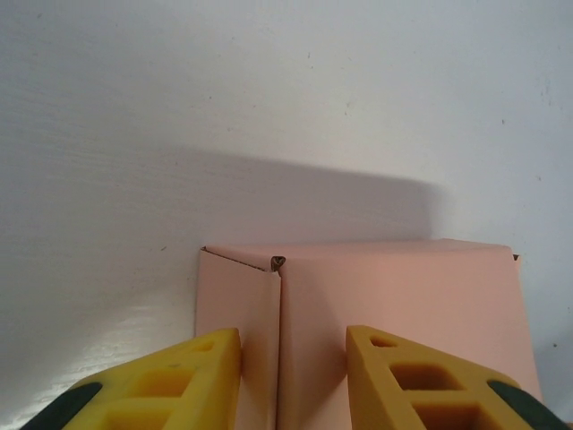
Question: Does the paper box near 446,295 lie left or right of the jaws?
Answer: Right.

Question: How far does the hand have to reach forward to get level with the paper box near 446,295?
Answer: 1.0 in.

